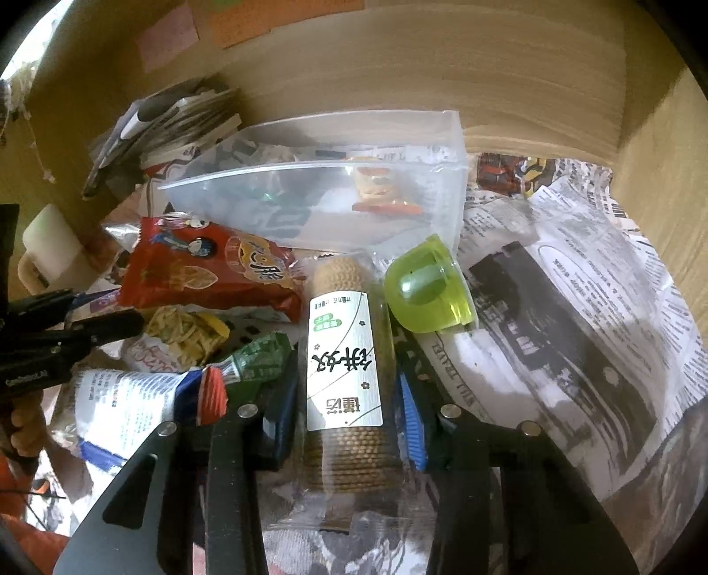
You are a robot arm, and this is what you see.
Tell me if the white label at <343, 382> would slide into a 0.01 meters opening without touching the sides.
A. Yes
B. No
B. No
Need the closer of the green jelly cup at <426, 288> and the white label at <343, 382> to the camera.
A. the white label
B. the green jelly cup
A. the white label
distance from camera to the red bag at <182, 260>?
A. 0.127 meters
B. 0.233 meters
A. 0.127 meters
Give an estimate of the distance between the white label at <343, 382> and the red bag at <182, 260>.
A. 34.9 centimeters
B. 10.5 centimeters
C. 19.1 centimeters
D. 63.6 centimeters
B. 10.5 centimeters
